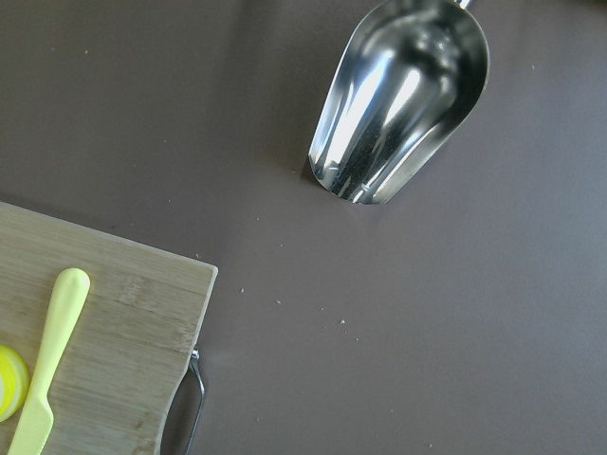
Judging from the image, how far is the scoop located at [402, 100] from the spot at pixel [478, 30] (cm)? Just the number.
6.3
Checking: how far is the scoop located at [402, 100] from my camera right now (cm)? Just the number.
31.2
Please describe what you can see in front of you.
I see a plain dark grey-brown surface with a shiny metal scoop near the top. At the lower left is part of a wooden board with a metal handle on its side, holding a pale yellow knife-shaped utensil and a round yellow object that is partly cut off by the edge of the view.
What is the depth value of the spot at pixel [381, 345] (cm)? Just the number.
34.2
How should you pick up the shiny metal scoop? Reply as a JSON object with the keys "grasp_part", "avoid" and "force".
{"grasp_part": "handle", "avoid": "thin front edge", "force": "firm but gentle"}
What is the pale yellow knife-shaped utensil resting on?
The pale yellow utensil is resting on a wooden board.
Which is further off, the spot at pixel [478, 30] or the spot at pixel [320, 333]?
spot at pixel [320, 333]
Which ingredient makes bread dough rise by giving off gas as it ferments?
Yeast
